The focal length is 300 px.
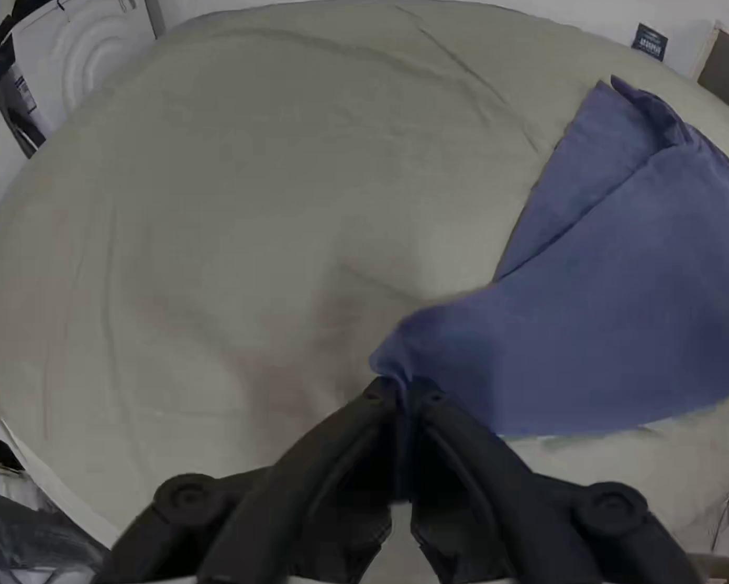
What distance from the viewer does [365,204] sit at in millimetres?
165

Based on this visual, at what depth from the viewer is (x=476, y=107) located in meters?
0.20

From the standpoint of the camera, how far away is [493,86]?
22.5cm

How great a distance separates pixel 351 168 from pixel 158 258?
0.14 m

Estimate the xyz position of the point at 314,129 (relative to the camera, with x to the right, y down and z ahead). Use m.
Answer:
(-0.041, -0.120, 0.200)

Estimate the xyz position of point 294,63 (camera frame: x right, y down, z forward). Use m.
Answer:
(-0.090, -0.255, 0.268)

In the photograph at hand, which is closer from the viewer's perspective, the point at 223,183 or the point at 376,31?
the point at 223,183

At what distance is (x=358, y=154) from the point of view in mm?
183

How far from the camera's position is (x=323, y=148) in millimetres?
189

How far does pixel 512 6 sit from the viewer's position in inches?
21.74

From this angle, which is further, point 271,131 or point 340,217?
point 271,131

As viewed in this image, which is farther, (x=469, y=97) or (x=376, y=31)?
(x=376, y=31)

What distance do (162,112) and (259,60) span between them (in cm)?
13.7

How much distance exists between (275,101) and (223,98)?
74 millimetres

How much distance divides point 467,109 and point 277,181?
0.530 ft

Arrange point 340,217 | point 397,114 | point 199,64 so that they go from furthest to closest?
point 199,64 > point 397,114 > point 340,217

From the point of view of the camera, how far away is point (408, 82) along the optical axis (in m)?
0.23

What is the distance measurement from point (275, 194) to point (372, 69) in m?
0.19

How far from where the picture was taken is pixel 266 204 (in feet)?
0.56

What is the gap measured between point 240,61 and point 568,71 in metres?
0.46

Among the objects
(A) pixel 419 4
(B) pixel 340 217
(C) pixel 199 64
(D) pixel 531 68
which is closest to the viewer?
(B) pixel 340 217

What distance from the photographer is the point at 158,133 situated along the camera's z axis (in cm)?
23.1

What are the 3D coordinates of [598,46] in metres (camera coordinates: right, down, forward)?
(0.564, -0.599, 0.396)
